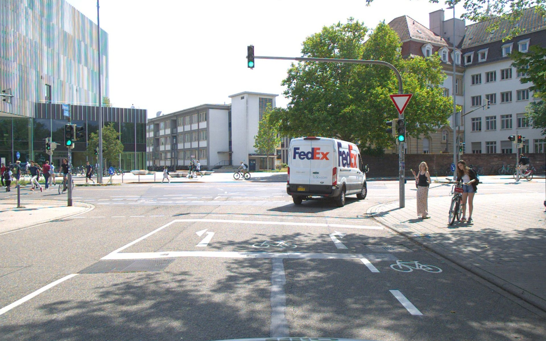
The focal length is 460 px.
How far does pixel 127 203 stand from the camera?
19.6 m

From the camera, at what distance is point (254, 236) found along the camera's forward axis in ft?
33.2

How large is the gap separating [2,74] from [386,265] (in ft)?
216

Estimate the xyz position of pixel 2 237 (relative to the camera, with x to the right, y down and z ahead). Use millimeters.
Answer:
(-6682, 1612, 11139)

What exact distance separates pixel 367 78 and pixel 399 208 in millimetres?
32241

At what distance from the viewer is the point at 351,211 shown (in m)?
16.2

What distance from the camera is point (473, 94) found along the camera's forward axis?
226ft

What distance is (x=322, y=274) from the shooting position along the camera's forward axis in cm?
664

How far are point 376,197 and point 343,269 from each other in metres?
15.5

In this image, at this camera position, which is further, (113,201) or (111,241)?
(113,201)

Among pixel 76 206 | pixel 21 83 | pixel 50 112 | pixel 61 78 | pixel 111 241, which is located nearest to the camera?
pixel 111 241

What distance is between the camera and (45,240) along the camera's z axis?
10.2 metres

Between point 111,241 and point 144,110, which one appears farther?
point 144,110

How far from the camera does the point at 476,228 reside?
1088cm

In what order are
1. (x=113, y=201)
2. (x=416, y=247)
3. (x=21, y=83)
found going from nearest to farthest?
(x=416, y=247) < (x=113, y=201) < (x=21, y=83)

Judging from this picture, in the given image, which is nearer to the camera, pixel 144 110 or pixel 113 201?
pixel 113 201

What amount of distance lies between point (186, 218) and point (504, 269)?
9.20m

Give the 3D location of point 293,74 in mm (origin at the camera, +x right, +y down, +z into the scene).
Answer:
(1790, -10213, 52520)

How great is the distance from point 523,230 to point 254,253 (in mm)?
6176

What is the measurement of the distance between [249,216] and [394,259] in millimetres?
6664

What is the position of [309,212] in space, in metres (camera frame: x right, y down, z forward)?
(1.10, 1.45, 15.58)

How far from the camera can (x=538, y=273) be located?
6501 millimetres

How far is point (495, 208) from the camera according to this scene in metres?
15.1
